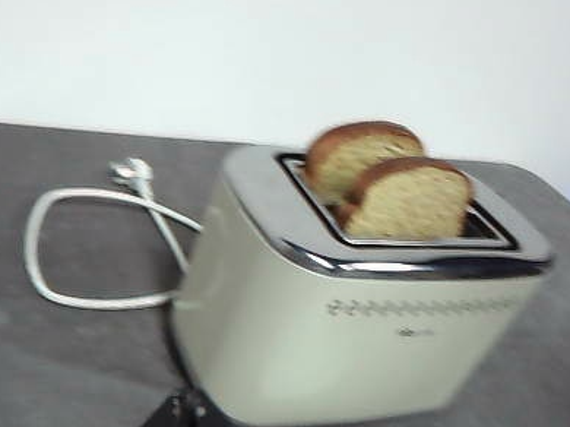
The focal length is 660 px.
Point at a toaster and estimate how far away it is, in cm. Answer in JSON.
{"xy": [304, 323], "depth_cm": 43.8}
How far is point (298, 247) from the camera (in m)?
0.413
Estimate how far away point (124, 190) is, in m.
0.752
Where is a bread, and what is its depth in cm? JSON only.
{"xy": [350, 148], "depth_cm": 47.6}
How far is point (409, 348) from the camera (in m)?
0.484
